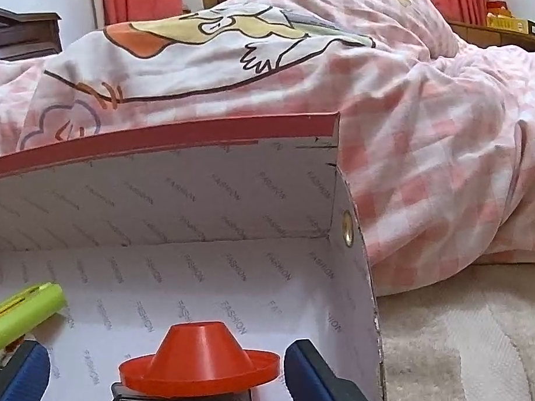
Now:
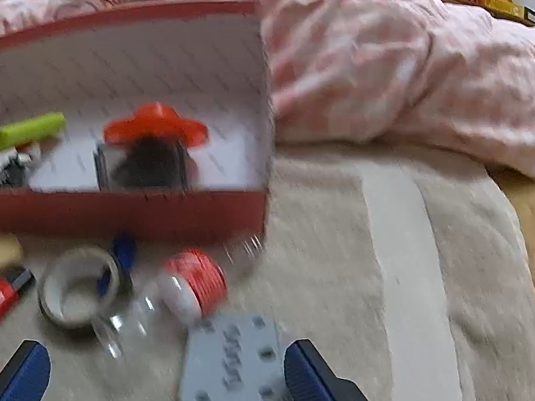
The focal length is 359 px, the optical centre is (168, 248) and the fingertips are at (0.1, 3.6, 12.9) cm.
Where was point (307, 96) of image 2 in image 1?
[394, 242]
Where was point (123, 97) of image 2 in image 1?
[139, 246]
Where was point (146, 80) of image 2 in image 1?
[168, 224]
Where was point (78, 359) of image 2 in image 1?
out of view
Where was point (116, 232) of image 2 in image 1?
out of view
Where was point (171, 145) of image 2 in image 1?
out of view
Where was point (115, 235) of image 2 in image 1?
out of view
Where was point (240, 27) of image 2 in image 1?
[308, 154]
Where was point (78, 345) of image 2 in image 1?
out of view
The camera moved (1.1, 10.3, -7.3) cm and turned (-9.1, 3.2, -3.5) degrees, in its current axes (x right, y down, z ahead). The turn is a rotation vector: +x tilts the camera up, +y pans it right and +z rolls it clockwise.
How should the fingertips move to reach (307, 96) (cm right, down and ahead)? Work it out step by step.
Same point in image 1: (394, 242)
Lens distortion: too large to triangulate
Depth by eye ~ 26.6 cm
Right of the camera ~ 11.7 cm
Down from the camera ~ -12.8 cm
From the fingertips = (right, down, depth) - fingertips = (11.7, -12.8, 26.6) - (0.1, 3.6, 12.9) = (11.6, -16.4, 13.7) cm
Would closing now pinch that exact spot? no
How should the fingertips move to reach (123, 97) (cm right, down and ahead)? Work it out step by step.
Same point in image 1: (139, 246)
Lens distortion: too large to triangulate
Depth by eye ~ 32.1 cm
Right of the camera ~ -4.3 cm
Down from the camera ~ -14.5 cm
From the fingertips = (right, down, depth) - fingertips = (-4.3, -14.5, 32.1) - (0.1, 3.6, 12.9) = (-4.4, -18.1, 19.2) cm
Would closing now pinch that exact spot? no
